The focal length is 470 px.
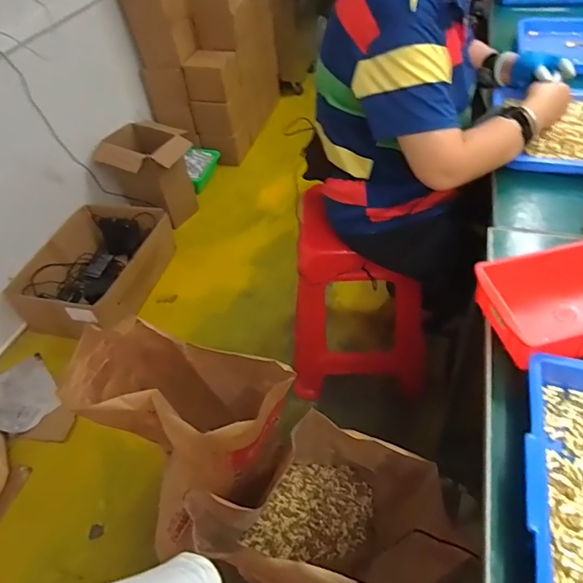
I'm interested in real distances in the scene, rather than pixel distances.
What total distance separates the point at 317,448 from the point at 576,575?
678mm

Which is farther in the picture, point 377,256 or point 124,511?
point 124,511

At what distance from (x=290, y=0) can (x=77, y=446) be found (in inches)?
94.19

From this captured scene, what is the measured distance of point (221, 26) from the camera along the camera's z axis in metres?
2.196

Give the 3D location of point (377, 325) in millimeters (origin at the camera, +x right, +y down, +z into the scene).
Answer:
(302, 118, 1633)

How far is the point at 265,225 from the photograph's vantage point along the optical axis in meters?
2.156

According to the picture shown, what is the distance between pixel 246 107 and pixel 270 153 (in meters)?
0.262

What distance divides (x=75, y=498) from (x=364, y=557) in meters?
0.811

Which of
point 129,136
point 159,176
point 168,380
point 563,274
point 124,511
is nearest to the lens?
point 563,274

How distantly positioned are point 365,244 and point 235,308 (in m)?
0.866

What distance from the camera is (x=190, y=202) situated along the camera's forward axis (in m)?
2.108

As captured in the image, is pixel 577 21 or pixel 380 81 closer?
pixel 380 81

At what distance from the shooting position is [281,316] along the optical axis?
1780 mm

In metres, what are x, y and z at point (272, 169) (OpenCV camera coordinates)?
(-0.092, -0.619, 2.378)

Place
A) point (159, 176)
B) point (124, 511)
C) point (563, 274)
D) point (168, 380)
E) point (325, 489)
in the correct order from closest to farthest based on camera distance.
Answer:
point (563, 274) → point (168, 380) → point (325, 489) → point (124, 511) → point (159, 176)

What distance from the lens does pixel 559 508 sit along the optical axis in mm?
428

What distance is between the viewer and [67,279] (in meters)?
1.870

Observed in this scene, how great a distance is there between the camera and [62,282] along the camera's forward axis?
185.3cm

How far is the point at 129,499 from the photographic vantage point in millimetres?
1349

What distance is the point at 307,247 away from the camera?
1.137 m

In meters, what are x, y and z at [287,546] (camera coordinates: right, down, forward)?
(-0.007, 0.603, 1.133)

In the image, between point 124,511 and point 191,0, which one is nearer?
point 124,511

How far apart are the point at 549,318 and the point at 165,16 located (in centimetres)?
205.4
